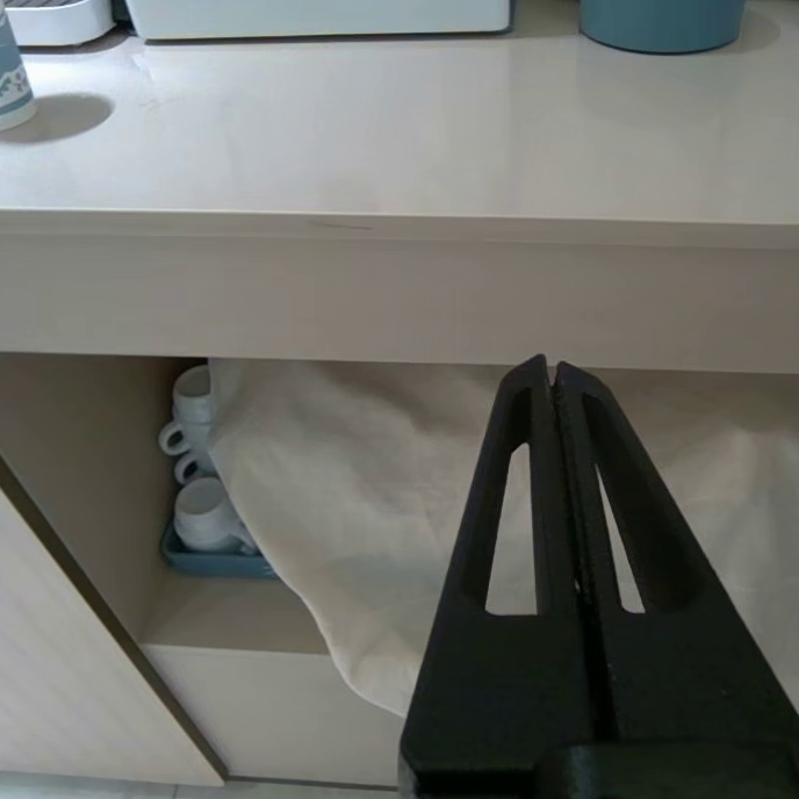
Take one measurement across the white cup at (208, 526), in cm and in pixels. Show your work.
True size ≈ 7.7 cm
Opposite edges: (186, 486), (223, 551)
Size in pixels = √((223 − 186)² + (551 − 486)²) = 75 px
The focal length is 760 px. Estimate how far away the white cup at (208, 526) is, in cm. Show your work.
Depth = focal length × true size / size in pixels = 760 × 7.7 / 75 = 78.0 cm
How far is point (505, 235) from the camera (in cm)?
38.6
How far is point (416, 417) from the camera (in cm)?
71.3
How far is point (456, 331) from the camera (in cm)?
43.6
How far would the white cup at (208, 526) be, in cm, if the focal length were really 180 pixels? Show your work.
Depth = focal length × true size / size in pixels = 180 × 7.7 / 75 = 18.5 cm
